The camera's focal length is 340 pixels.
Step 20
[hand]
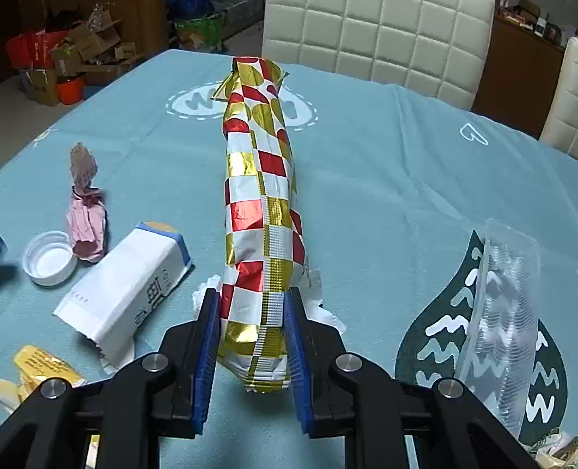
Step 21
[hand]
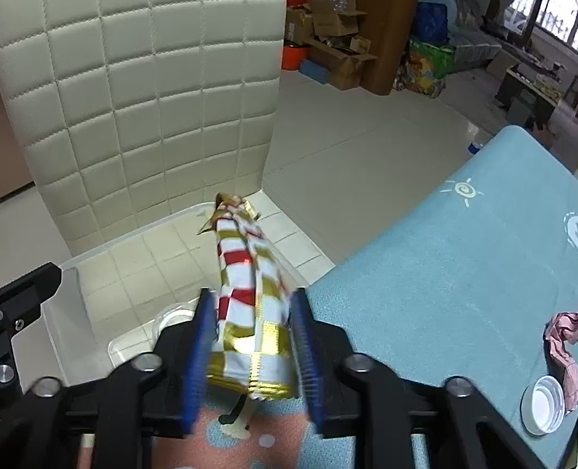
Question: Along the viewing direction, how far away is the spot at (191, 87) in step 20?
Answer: 378 millimeters

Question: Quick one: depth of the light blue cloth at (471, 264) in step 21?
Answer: 228 millimeters

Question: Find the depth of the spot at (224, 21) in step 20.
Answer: 2519 millimeters

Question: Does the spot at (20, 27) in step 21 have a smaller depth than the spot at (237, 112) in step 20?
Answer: no

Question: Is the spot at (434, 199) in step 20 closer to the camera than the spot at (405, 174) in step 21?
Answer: yes

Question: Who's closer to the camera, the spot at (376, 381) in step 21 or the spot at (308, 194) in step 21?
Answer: the spot at (376, 381) in step 21

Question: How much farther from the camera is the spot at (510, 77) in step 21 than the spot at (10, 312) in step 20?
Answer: 2169 millimeters

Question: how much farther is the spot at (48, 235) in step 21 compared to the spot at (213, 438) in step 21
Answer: 872 millimeters

